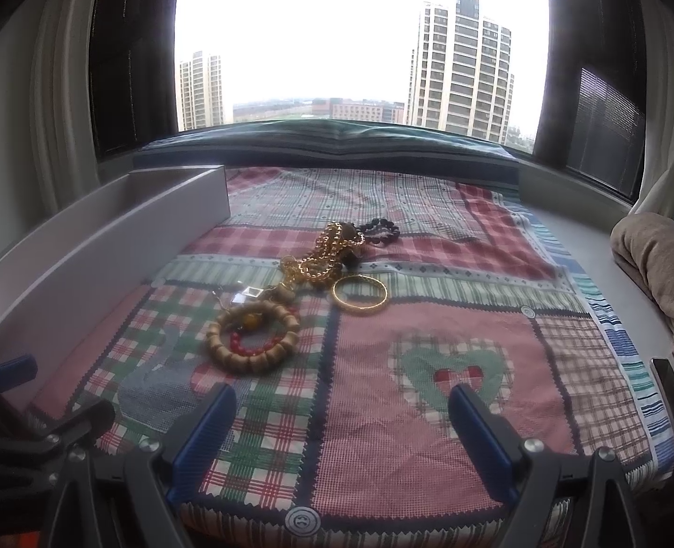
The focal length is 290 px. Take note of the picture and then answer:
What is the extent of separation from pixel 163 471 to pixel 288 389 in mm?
172

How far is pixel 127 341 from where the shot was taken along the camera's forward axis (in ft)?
0.828

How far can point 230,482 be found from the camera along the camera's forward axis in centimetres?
15.2

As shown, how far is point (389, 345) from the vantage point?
265 millimetres

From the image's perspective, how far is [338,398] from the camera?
216 mm

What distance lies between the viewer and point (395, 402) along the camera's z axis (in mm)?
217

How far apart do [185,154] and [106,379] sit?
2.437 feet

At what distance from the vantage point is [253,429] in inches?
7.54

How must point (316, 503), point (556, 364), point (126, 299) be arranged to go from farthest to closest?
point (126, 299), point (556, 364), point (316, 503)

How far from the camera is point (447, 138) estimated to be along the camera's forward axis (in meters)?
0.705

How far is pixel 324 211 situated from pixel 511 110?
745mm

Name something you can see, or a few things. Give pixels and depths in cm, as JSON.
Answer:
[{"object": "dark cushion", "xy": [346, 140], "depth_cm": 69.6}]

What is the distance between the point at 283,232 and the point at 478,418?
41.1 cm

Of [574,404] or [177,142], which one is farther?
[177,142]

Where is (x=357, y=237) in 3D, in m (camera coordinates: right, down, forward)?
(0.028, -0.050, 0.399)

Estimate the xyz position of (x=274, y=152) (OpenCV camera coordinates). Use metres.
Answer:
(-0.167, -0.329, 0.721)

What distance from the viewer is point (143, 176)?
0.510m
